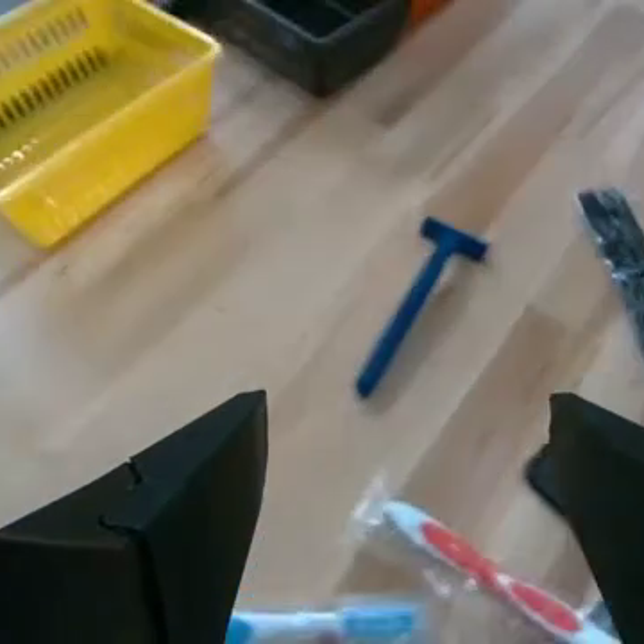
How far are you from the toothbrush located at column 539, row 607? Measure from the fingertips. Use m. Digits only.
0.164
